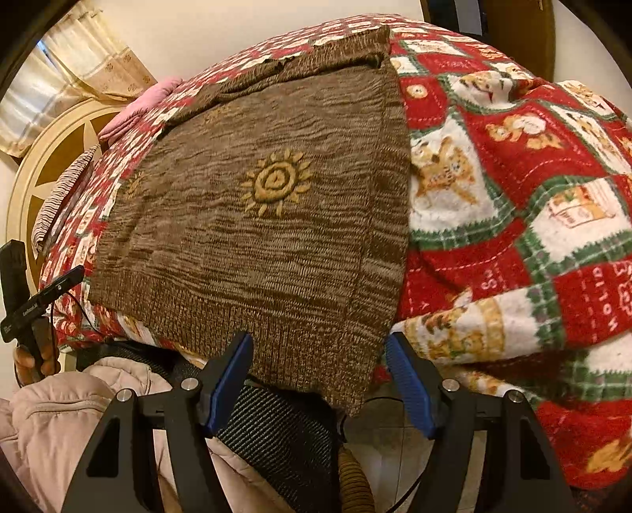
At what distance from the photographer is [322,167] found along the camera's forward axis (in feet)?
0.48

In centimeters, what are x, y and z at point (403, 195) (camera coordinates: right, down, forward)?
(4.7, -4.2, 12.6)

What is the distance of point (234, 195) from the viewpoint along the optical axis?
6.48 inches

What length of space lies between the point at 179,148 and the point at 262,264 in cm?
23.8

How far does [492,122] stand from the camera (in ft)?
0.38

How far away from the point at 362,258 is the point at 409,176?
0.06 meters

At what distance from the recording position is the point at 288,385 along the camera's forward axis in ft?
0.41

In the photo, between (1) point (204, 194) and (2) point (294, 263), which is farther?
(1) point (204, 194)

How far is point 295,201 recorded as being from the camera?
0.14 metres

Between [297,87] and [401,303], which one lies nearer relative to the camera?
[401,303]

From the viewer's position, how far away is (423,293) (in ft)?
0.36

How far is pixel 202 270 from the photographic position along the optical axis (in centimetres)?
15.4

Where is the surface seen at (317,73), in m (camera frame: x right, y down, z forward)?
(-0.001, -0.238, 0.220)

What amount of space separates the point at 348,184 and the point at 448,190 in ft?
0.19

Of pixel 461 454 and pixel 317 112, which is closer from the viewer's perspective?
pixel 461 454

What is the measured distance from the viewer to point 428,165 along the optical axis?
0.404 feet

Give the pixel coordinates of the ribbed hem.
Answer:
[257,336]

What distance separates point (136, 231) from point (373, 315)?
247mm
